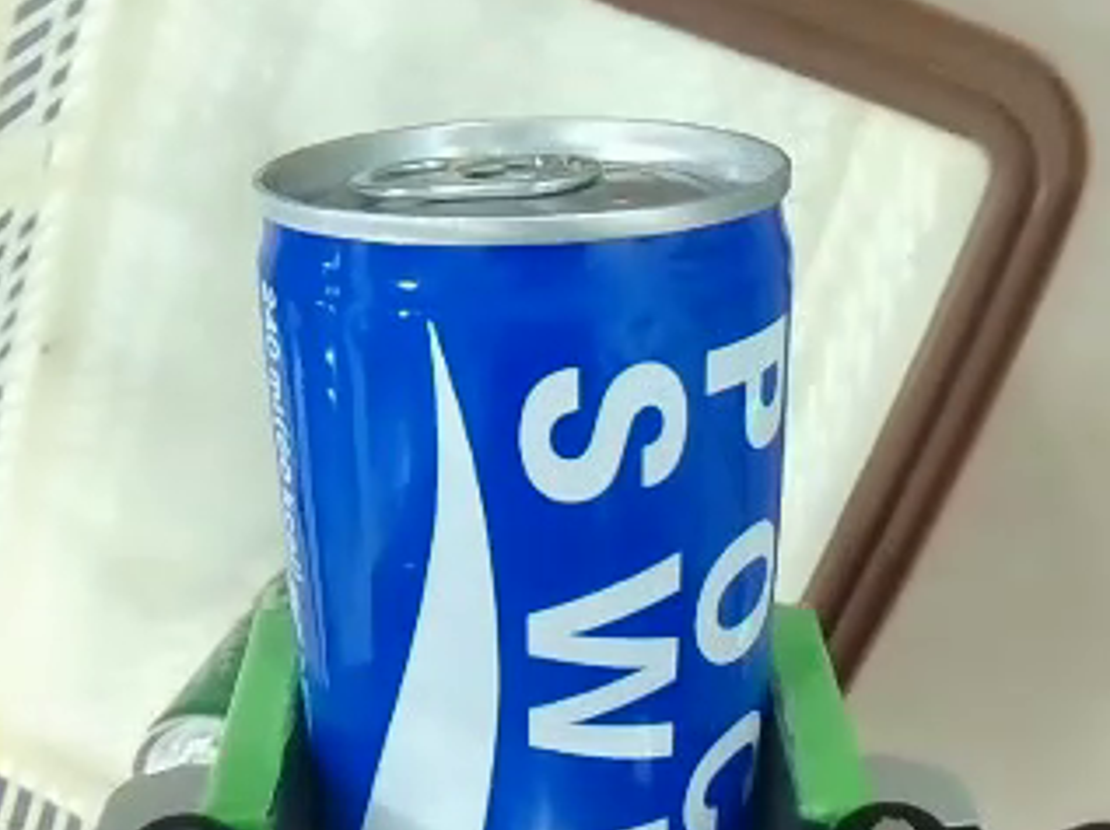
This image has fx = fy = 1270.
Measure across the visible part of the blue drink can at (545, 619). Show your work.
Actual size ≈ 4.4 cm
Edges: (299, 619), (765, 619)
Size in pixels = 765 - 299 = 466 px
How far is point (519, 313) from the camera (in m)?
0.100
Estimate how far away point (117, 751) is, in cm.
47.9
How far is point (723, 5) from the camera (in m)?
0.169
